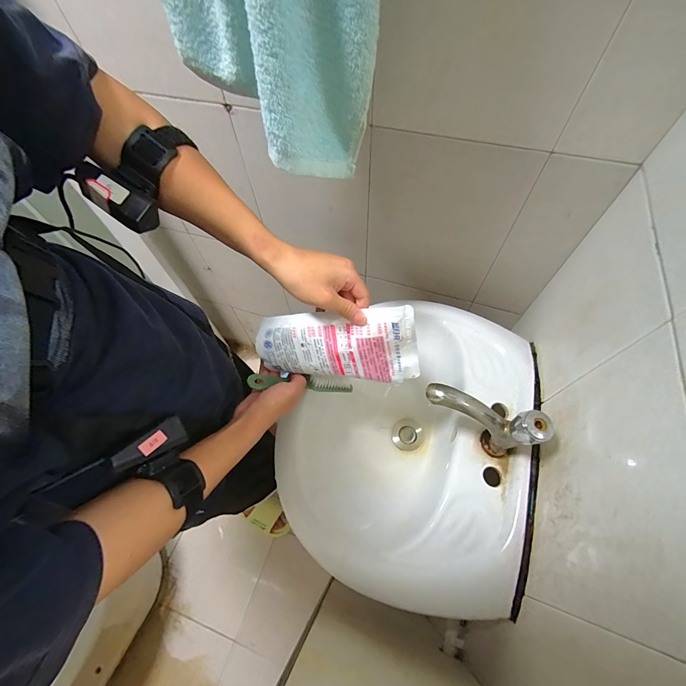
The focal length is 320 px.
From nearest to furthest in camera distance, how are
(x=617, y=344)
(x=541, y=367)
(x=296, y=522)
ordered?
(x=617, y=344) < (x=296, y=522) < (x=541, y=367)

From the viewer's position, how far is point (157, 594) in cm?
99.6

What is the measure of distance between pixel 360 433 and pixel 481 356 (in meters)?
0.259

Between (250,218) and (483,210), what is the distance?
1.264 ft

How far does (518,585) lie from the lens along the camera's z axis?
399mm

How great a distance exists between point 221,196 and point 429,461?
0.524m

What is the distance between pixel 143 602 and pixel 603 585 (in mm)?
1188

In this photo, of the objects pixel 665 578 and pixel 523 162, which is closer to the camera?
pixel 665 578

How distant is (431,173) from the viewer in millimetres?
496

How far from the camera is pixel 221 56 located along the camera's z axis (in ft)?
1.106

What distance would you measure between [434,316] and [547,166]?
27.6 centimetres

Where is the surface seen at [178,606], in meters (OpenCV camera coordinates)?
(-0.513, 0.819, 0.980)

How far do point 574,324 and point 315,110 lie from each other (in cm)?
44.3

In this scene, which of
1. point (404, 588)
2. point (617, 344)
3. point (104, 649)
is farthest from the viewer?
point (104, 649)

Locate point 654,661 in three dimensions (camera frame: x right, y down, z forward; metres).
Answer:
(0.214, 0.218, 0.216)

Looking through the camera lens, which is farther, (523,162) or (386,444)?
(386,444)

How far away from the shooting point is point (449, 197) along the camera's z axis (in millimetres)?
519

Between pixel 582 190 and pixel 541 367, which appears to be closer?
pixel 582 190

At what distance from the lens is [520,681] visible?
353 mm

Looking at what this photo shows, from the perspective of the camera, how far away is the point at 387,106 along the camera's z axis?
44.2 centimetres

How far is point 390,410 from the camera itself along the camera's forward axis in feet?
2.072

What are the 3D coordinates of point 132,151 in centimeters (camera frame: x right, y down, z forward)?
(-19.2, -17.5, 28.7)

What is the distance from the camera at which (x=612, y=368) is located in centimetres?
34.6
